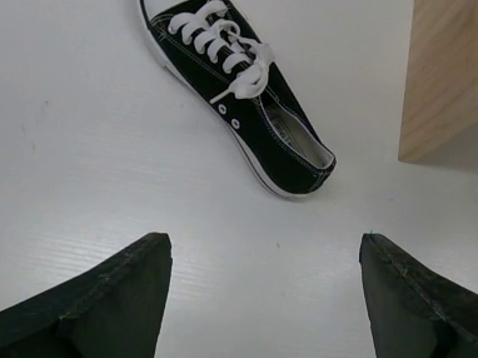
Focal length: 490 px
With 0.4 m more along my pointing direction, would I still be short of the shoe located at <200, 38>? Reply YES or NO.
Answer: NO
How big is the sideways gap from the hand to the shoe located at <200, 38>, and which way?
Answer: 0.061 m to the left
